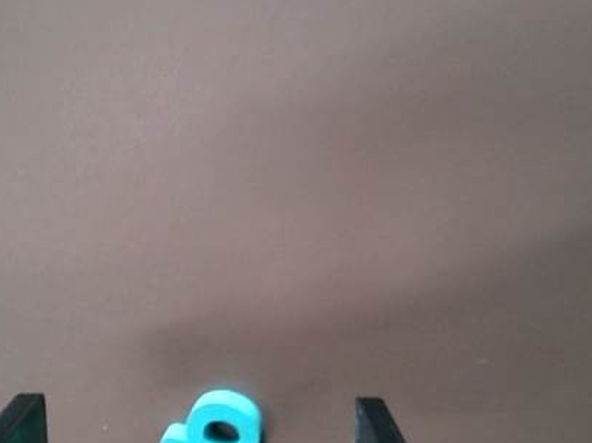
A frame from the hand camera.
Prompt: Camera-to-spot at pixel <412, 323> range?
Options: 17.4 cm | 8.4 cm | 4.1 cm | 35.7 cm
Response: 17.4 cm

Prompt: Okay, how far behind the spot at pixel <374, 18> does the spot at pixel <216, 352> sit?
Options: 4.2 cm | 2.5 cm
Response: 2.5 cm

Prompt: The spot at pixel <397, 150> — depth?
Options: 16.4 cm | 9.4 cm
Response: 16.4 cm

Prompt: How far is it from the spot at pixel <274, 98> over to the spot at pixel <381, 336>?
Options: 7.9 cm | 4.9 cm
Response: 7.9 cm

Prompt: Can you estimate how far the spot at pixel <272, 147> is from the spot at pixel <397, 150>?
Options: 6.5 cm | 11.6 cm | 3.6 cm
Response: 3.6 cm

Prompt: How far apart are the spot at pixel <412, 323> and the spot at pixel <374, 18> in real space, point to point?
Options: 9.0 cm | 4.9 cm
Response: 9.0 cm

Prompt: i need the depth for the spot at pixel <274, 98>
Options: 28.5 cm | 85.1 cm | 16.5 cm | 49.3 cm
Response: 16.5 cm

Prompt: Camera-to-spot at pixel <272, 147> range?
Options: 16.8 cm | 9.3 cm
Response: 16.8 cm

